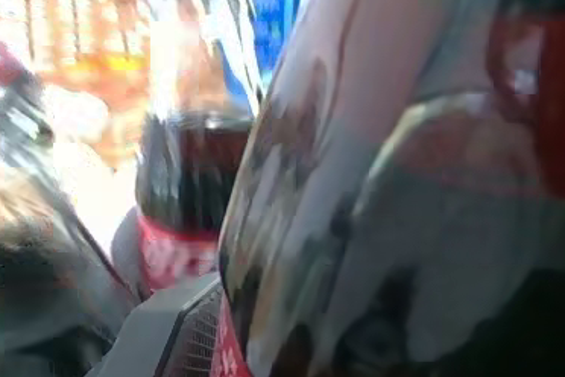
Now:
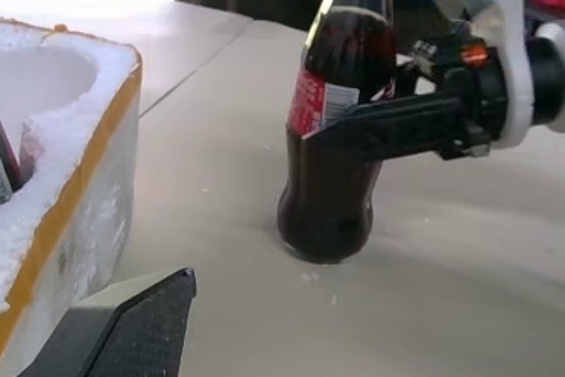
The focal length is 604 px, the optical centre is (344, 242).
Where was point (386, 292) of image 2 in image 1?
out of view
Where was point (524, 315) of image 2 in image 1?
out of view
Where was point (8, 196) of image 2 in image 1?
out of view
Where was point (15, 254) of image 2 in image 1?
out of view
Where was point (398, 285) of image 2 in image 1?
out of view
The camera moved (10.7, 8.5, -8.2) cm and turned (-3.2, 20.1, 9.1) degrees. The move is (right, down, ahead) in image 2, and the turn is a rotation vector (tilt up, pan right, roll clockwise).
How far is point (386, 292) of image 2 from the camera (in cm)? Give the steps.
Same point in image 1: out of view, so can't triangulate
Depth by eye ≈ 33.1 cm
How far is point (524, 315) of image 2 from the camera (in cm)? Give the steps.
Same point in image 1: out of view, so can't triangulate
Depth by eye ≈ 33.1 cm
